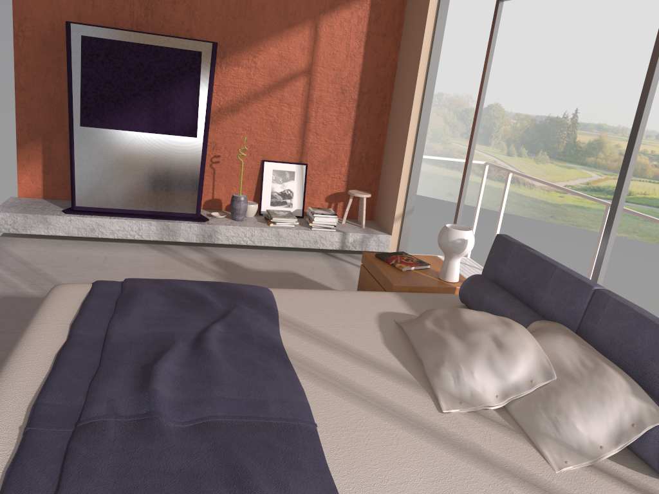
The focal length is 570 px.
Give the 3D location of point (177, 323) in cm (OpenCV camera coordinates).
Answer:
(-64, 33, 242)

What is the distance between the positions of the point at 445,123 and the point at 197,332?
20875 millimetres

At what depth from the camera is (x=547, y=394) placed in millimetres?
2063

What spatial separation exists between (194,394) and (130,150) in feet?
11.7

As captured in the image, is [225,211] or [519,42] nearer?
[225,211]

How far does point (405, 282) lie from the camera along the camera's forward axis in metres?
3.43

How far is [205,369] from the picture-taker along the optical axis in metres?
2.06

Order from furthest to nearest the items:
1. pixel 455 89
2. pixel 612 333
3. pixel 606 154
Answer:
pixel 455 89
pixel 606 154
pixel 612 333

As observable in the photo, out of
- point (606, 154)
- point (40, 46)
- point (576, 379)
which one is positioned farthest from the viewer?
point (606, 154)

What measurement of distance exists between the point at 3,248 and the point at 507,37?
19614 mm

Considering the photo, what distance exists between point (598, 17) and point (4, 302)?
67.5ft

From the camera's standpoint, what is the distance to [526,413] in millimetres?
2045

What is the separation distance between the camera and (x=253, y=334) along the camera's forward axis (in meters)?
2.43

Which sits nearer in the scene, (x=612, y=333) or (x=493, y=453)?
(x=493, y=453)

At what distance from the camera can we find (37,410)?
1744 mm

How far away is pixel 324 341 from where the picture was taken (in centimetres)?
251

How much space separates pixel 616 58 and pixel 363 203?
56.6 feet

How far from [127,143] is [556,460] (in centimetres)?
427

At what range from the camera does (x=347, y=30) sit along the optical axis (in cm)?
552

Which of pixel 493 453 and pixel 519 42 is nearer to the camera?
pixel 493 453

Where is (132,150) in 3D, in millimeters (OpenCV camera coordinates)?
(-1711, -837, 4967)

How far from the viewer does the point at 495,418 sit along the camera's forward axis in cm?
208

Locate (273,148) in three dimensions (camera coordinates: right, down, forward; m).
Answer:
(-0.56, -0.98, 5.70)
